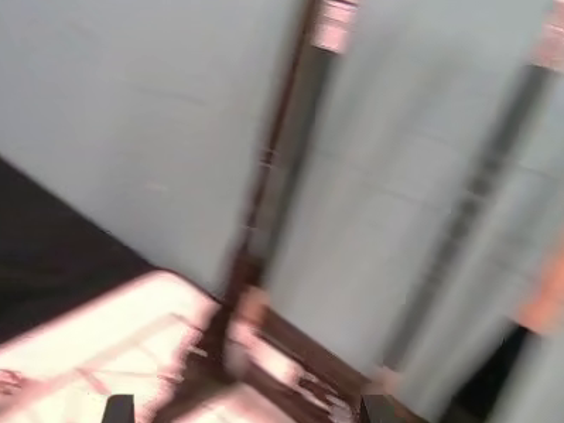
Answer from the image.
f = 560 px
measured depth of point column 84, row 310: 443 mm.
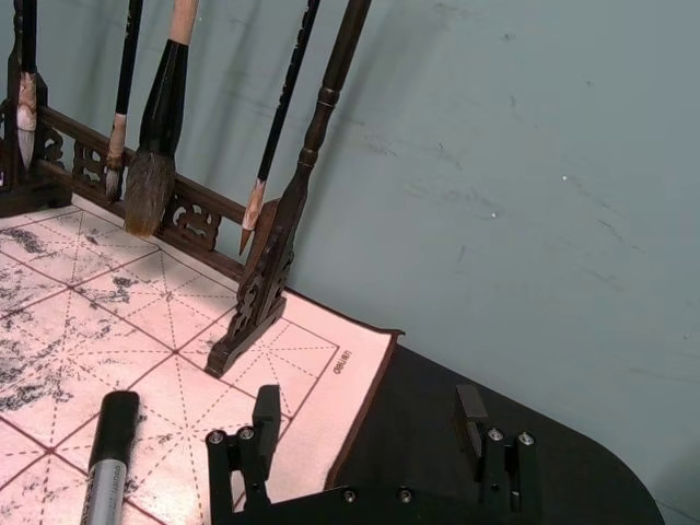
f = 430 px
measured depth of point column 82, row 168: 354 mm.
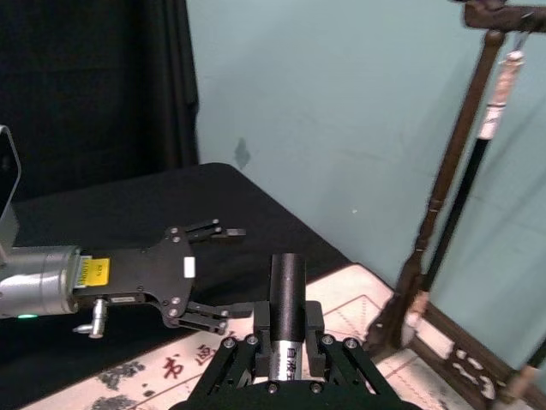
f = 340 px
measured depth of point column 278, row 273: 169 mm.
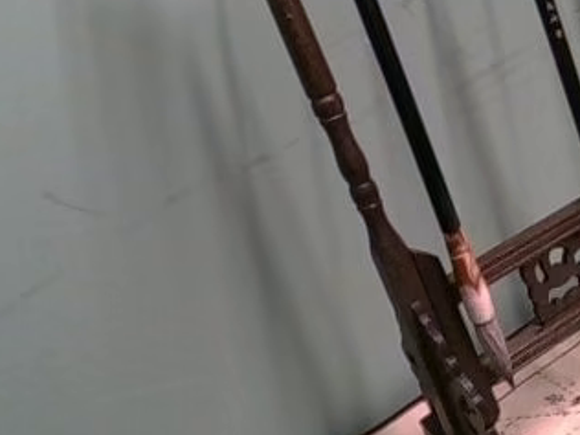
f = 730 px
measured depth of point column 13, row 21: 395 mm.
